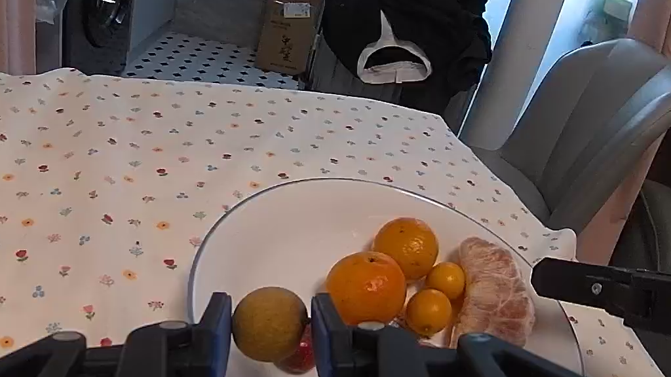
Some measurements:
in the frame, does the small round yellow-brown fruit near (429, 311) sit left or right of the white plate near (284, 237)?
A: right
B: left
A: right
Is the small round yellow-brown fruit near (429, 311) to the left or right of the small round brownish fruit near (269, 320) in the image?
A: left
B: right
B: right
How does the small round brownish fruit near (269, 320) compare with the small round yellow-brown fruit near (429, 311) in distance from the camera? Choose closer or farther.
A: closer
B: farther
A: closer
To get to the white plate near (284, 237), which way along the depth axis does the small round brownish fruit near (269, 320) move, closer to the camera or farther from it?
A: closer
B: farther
B: farther
